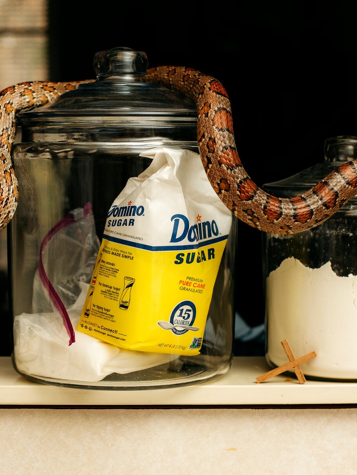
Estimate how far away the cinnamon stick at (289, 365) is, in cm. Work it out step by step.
Endpoints: (255, 380), (316, 354)
Actual size ≈ 7.9 cm
Size in pixels = √((316 − 255)² + (380 − 354)²) = 66 px
Focal length ≈ 610 px
Depth = focal length × actual size / size in pixels = 610 × 7.9 / 66 = 73.0 cm
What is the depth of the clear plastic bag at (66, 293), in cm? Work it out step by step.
Endpoints: (71, 211), (157, 365)
Actual size ≈ 21.1 cm
Size in pixels = √((157 − 71)² + (365 − 211)²) = 176 px
Depth = focal length × actual size / size in pixels = 610 × 21.1 / 176 = 73.1 cm
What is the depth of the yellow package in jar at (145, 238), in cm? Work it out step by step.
Endpoints: (184, 149), (136, 350)
Actual size ≈ 23.0 cm
Size in pixels = √((184 − 136)² + (350 − 149)²) = 207 px
Depth = focal length × actual size / size in pixels = 610 × 23.0 / 207 = 67.8 cm
